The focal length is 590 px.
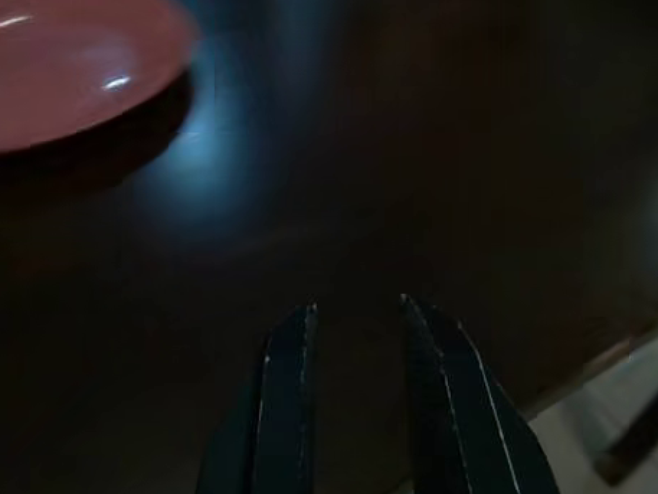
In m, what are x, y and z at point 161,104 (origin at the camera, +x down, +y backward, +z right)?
(-0.080, -0.327, -0.094)

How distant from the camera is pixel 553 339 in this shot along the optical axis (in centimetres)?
22.4

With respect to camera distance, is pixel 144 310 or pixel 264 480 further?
pixel 144 310

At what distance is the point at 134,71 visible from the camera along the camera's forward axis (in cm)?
33.2

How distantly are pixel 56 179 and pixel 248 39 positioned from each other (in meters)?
0.17

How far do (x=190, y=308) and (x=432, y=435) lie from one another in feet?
0.53

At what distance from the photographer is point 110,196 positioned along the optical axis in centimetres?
26.9

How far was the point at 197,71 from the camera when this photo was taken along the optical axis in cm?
35.4

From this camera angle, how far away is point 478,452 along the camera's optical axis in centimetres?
6.9

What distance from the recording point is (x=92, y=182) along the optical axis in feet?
0.90

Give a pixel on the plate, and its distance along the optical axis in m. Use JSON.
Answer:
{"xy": [6, 68], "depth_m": 0.338}

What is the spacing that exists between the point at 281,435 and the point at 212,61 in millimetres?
330

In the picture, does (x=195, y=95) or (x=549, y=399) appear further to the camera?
(x=195, y=95)

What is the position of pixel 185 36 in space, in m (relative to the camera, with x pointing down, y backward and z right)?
(-0.126, -0.348, -0.087)

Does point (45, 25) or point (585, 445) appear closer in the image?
point (45, 25)

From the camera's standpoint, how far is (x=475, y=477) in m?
0.07

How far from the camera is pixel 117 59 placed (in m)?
0.34
